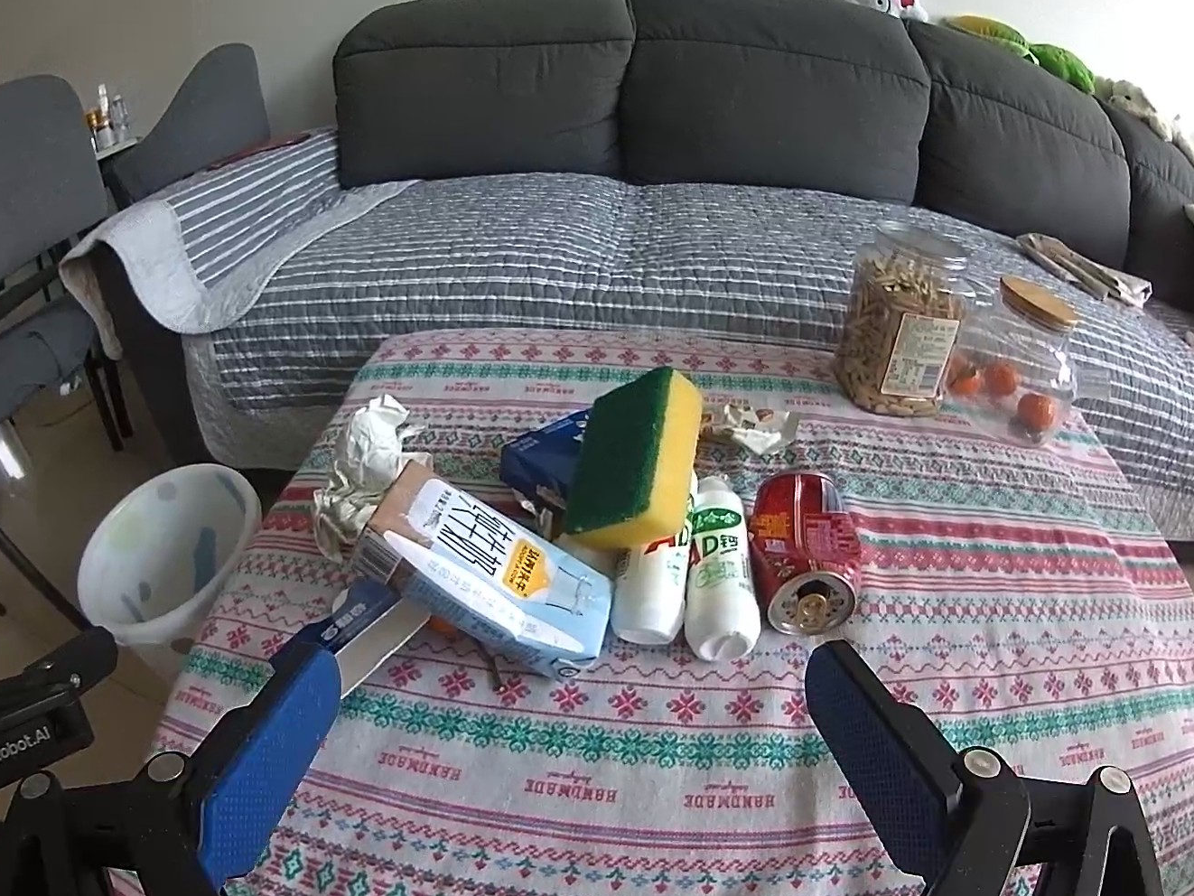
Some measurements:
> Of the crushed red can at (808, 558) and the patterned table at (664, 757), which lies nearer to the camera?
Closer: the patterned table
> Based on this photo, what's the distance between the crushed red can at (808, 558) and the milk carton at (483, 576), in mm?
164 mm or so.
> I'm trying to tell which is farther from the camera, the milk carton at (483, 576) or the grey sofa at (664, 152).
It's the grey sofa.
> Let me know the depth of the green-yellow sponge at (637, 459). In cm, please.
It's roughly 25.9 cm from the lens.
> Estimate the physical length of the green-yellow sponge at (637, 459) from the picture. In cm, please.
Roughly 9.1 cm at its longest.
